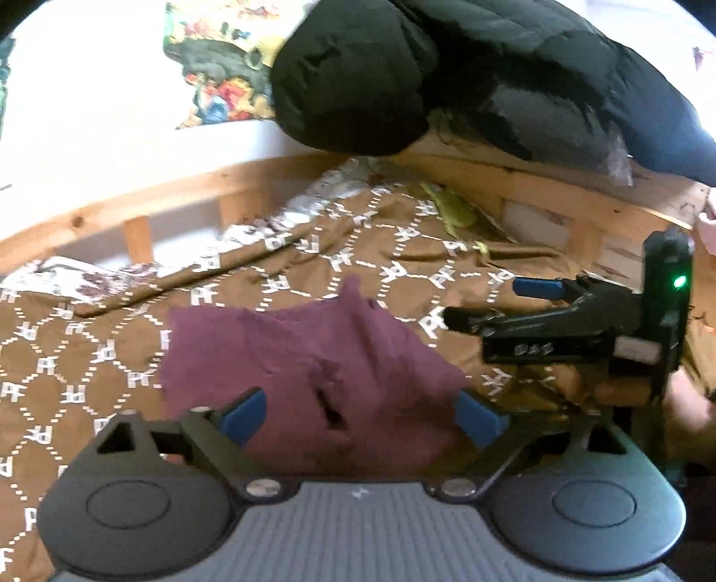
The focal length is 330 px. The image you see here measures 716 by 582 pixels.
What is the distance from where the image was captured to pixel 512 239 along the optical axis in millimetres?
493

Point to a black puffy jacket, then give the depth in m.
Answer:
(403, 67), 0.341 m

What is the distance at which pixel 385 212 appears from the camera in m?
0.47

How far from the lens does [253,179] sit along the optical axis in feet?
1.89

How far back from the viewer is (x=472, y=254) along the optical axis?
423 millimetres

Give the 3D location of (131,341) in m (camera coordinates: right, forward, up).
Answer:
(-0.275, 0.329, -0.037)

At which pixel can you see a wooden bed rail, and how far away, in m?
(179, 193), 0.495 m

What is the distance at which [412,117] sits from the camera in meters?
0.41

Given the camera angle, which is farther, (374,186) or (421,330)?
(374,186)

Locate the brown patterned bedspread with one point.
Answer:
[89, 349]

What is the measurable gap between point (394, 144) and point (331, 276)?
22.1cm

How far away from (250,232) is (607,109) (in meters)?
0.57

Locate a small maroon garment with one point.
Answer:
(313, 358)

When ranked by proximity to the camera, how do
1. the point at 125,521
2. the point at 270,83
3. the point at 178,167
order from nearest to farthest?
1. the point at 125,521
2. the point at 270,83
3. the point at 178,167

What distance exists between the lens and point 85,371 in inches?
11.59

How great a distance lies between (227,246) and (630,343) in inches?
20.88

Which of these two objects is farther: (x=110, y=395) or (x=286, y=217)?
(x=286, y=217)

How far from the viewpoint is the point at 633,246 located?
0.37 m

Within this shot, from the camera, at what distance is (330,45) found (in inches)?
12.57

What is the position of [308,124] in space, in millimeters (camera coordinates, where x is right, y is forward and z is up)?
(-70, 392, 250)

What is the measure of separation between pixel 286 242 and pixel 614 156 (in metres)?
0.45
